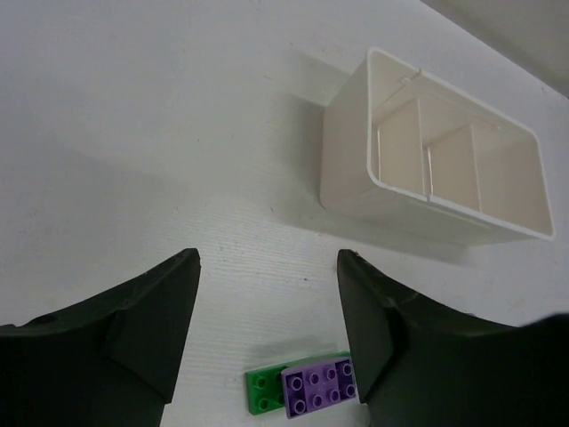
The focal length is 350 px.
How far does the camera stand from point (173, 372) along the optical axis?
0.377ft

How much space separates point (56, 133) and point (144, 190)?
0.076 metres

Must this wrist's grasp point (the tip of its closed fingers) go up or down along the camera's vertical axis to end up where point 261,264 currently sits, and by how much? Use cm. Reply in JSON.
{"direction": "down", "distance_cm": 2.5}

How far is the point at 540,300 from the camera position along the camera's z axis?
1.649 feet

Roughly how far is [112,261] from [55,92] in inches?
5.57

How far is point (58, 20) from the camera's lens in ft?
0.936

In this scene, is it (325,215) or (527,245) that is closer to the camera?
(325,215)

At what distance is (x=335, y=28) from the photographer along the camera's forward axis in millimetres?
443

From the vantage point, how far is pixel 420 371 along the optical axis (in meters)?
0.063

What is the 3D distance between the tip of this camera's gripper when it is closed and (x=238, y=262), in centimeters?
16.1

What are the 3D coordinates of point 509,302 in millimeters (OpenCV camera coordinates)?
(304, 113, 468)

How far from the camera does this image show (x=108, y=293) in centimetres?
9.5

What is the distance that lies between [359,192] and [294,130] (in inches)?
4.55

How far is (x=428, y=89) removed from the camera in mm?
360

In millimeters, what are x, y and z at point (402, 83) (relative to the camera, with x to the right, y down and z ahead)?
(119, -139, 355)

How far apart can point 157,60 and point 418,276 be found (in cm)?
35.3

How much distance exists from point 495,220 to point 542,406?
0.348 meters

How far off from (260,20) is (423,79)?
0.626 feet

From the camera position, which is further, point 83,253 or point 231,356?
point 231,356

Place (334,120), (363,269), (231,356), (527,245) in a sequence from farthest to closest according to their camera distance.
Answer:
(527,245)
(334,120)
(231,356)
(363,269)

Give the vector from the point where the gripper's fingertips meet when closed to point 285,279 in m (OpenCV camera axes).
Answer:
(0.005, 0.040, 0.172)

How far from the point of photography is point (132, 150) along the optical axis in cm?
28.7

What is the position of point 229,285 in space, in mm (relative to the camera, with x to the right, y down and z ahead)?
(-48, 57, 296)

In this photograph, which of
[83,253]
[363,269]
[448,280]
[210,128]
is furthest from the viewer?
[448,280]

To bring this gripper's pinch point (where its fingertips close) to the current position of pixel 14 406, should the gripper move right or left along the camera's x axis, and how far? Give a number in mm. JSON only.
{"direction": "left", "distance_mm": 35}

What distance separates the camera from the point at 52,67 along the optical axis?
27.4cm

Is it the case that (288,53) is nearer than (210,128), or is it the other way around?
(210,128)
